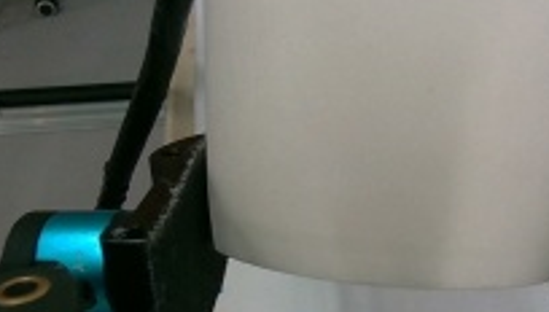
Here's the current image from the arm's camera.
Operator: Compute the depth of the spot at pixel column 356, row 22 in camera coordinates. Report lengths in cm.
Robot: 6.1 centimetres.
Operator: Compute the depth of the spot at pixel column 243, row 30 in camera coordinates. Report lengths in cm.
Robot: 6.7 centimetres.
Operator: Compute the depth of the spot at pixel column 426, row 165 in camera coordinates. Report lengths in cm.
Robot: 6.3 centimetres.
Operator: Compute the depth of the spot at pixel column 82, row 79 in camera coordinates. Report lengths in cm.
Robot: 164.1 centimetres.
